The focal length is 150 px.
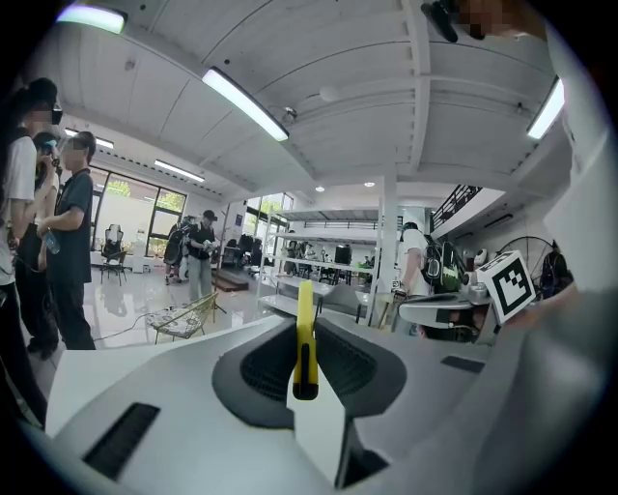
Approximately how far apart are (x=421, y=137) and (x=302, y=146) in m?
1.815

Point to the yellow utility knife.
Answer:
[306, 339]

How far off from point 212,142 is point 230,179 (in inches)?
47.06

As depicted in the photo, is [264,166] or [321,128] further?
[264,166]

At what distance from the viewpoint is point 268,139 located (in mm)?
2070

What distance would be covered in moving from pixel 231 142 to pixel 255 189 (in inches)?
70.08

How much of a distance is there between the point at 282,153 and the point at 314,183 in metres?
0.934

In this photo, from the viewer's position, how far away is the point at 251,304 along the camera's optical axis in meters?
2.776

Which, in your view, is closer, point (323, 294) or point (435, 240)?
point (323, 294)

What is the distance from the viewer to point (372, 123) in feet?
4.897

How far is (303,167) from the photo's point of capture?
2.543 metres

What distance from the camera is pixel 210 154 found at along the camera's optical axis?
94.89 inches

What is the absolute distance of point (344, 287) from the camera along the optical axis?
1862mm

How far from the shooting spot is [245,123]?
5.540ft

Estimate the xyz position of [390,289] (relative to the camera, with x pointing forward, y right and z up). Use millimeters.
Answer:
(1996, 1282, -638)

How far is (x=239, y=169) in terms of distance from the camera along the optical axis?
3074 millimetres

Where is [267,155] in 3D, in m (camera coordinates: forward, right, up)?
(2.498, -0.749, 1.802)

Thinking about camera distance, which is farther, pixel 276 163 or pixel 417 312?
pixel 276 163
